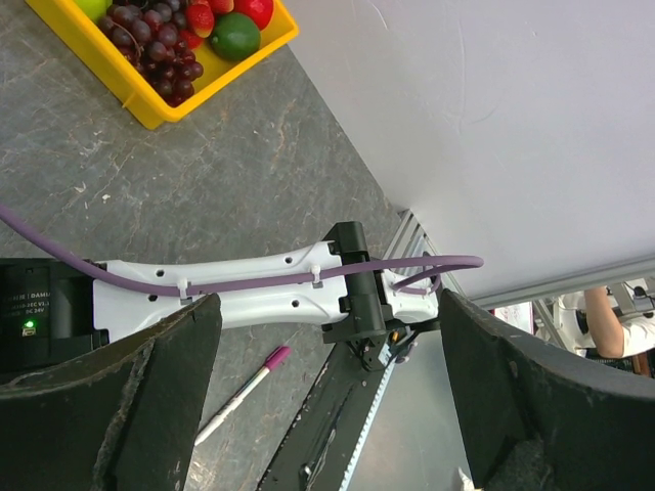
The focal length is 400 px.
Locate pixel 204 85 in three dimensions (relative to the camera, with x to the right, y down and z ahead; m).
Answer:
(-0.186, -0.232, 0.573)

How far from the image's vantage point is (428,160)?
84.6 centimetres

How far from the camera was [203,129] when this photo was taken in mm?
553

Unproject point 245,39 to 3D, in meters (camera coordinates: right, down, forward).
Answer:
(-0.131, -0.307, 0.590)

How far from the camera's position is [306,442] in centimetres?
52.4

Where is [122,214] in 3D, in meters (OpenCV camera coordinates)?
(-0.231, -0.035, 0.436)

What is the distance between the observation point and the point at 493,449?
9.7 cm

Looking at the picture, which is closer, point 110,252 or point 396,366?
point 110,252

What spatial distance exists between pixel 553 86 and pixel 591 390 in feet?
2.511

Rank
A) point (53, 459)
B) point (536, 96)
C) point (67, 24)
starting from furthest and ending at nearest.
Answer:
point (536, 96)
point (67, 24)
point (53, 459)

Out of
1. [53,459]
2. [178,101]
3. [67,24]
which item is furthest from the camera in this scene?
[178,101]

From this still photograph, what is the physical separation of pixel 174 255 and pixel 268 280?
8.89 inches

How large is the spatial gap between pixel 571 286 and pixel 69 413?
3.190 ft

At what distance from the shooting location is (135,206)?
1.475 feet

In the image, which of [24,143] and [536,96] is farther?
[536,96]

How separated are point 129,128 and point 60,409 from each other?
0.484 m

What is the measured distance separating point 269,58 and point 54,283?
1.917ft

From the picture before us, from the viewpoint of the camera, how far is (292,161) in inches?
26.61

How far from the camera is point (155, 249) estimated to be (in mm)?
451

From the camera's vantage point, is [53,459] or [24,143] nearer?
[53,459]

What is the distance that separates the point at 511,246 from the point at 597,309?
698 millimetres

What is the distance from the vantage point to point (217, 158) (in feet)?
1.833

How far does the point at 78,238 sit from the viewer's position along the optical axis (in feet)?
1.297
